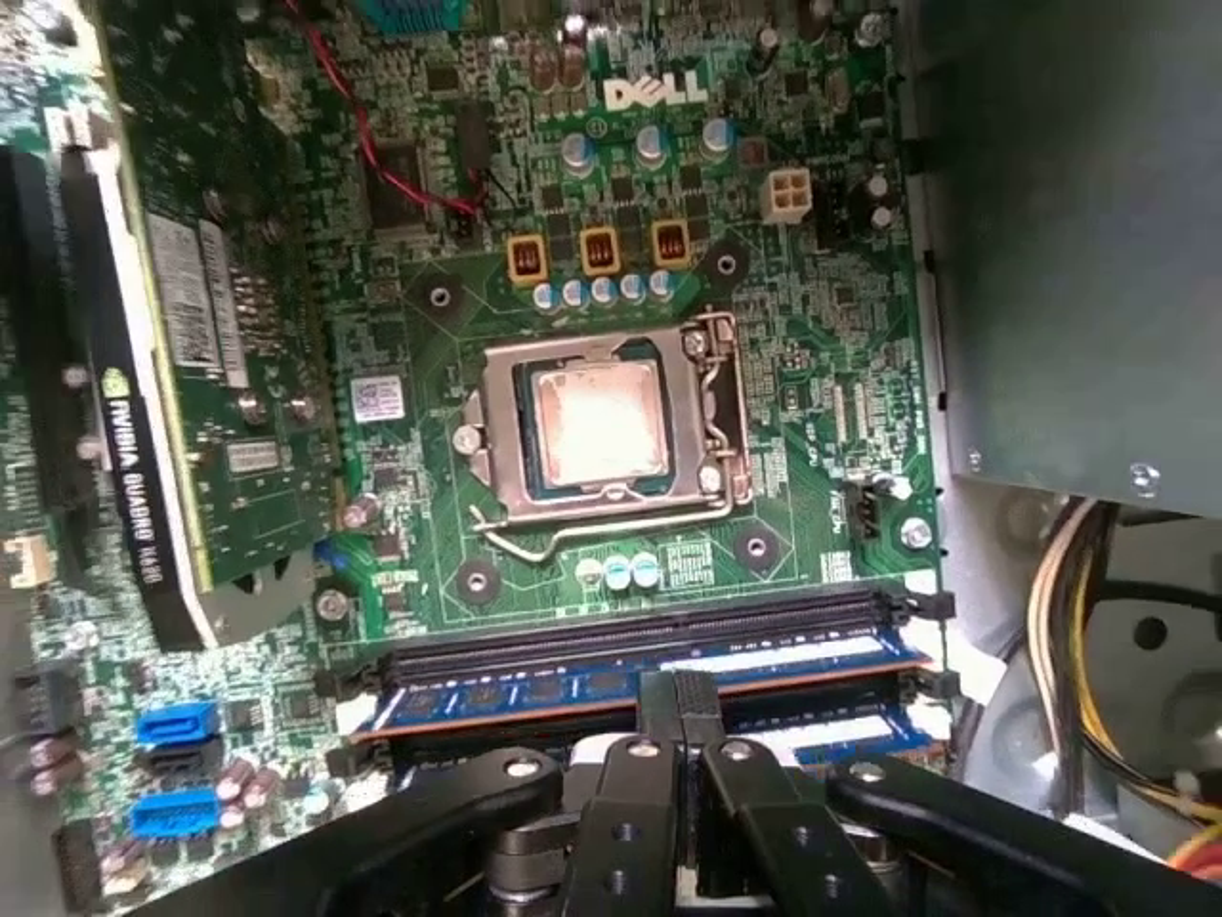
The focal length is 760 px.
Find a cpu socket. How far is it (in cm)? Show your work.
Pixel: (617, 425)
Edge pixels: (466, 456), (743, 413)
Apparent span = sqrt((743 - 466)**2 + (456 - 413)**2) = 280 px
Actual span ~ 7.3 cm
Depth = focal length * actual span / apparent span = 760 * 7.3 / 280 = 19.8 cm
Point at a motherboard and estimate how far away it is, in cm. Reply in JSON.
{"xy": [506, 329], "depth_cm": 19.6}
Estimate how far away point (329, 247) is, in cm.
19.4
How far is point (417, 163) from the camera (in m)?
0.19
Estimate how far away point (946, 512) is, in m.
0.21
